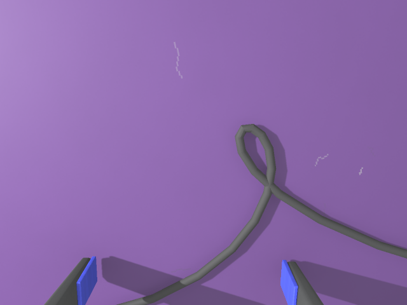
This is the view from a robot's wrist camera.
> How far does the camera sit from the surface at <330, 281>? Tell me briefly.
Relative to the camera, the surface at <330, 281> sits at a depth of 17 cm.
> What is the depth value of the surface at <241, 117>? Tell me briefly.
From where the picture was taken, the surface at <241, 117> is about 15 cm away.
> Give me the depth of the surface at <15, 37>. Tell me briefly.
Measured from the camera, the surface at <15, 37> is 15 cm away.
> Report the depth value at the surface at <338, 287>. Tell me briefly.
The surface at <338, 287> lies at roughly 17 cm from the camera.
